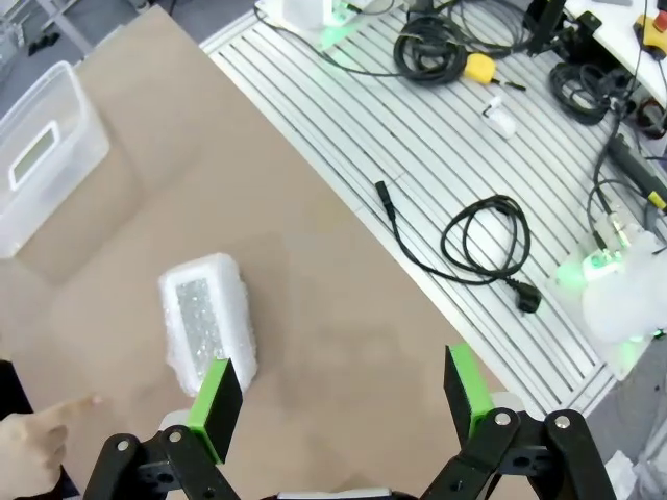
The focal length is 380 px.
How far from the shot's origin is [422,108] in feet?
2.07

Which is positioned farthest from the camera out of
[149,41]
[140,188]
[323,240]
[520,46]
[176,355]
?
[520,46]

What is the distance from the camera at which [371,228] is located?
59.1 centimetres

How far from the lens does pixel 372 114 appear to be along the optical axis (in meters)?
0.63

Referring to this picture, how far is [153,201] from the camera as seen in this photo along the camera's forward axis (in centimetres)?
48.8

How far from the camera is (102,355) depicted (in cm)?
44.8

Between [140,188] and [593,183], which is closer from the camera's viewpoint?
[140,188]

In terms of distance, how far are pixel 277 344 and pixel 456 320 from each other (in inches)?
10.87

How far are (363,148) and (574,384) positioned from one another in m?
0.53

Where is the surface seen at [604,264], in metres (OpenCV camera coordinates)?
(0.416, 0.012, 0.485)

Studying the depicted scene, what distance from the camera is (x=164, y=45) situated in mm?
554

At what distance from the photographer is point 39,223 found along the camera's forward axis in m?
0.49

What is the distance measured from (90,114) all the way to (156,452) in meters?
0.53

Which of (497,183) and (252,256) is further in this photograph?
(497,183)

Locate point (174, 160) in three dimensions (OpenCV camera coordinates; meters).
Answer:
(-0.233, -0.137, 0.499)

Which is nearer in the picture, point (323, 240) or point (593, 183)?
point (323, 240)

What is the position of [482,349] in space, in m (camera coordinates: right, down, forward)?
(0.221, 0.142, 0.536)

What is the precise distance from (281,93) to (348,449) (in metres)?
0.60

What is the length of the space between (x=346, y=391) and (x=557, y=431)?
35.7 centimetres

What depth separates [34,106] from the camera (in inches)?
18.45

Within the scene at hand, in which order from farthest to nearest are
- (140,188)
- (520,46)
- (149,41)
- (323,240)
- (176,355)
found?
(520,46)
(149,41)
(140,188)
(323,240)
(176,355)

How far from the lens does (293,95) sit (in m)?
0.66

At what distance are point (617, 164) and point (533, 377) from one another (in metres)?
0.42
